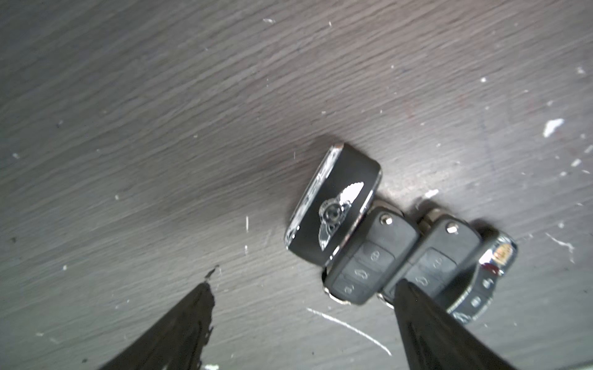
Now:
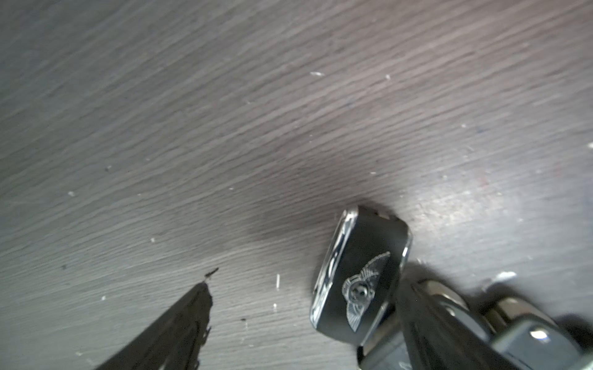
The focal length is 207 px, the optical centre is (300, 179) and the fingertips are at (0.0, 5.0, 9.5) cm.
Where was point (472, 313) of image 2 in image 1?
[408, 221]
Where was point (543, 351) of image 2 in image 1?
[455, 242]
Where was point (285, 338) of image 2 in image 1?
[257, 277]
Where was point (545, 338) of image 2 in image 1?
[456, 231]
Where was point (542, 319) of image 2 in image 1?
[455, 218]
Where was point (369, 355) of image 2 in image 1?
[331, 272]
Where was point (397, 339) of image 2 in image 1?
[353, 250]
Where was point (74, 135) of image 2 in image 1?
[16, 89]
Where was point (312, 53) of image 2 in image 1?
[263, 1]
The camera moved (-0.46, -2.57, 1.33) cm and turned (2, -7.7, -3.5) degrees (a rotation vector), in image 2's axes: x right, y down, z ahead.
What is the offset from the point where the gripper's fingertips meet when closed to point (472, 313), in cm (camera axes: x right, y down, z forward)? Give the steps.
In image 1: (408, 221)
Lens distortion: small
Corrected for the turn = (408, 221) rotated by (-2, 7.7, 3.5) degrees = (444, 241)
Shift in y = 241 - 313 = -72 px
Pixels from centre = 241 - 179 = 62 px
Depth = (focal length * move down - pixels from centre * move ahead) / shift = (207 * (-2.57) - 62 * 1.33) / (-72) = (-531.99 - 82.46) / (-72) = -614.45 / (-72) = 8.5 cm
Right of the camera ≈ 7.1 cm
Down from the camera ≈ 5.2 cm
Offset = (right, down, depth) - fingertips = (7.1, 5.2, 8.5) - (0.0, 5.0, 9.5) = (7.1, 0.2, -1.0) cm
If I closed now, would that point be between the fingertips? no
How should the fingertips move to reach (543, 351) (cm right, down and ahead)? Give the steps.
In image 1: (455, 242)
Lens distortion: small
Corrected for the turn = (455, 242) rotated by (-2, 7.7, 3.5) degrees = (501, 270)
Shift in y = 270 - 351 = -81 px
Pixels from centre = 270 - 179 = 91 px
Depth = (focal length * move down - pixels from centre * move ahead) / shift = (207 * (-2.57) - 91 * 1.33) / (-81) = (-531.99 - 121.03) / (-81) = -653.02 / (-81) = 8.1 cm
Right of the camera ≈ 9.5 cm
Down from the camera ≈ 6.3 cm
Offset = (right, down, depth) - fingertips = (9.5, 6.3, 8.1) - (0.0, 5.0, 9.5) = (9.5, 1.3, -1.4) cm
If I closed now, would that point be between the fingertips? no
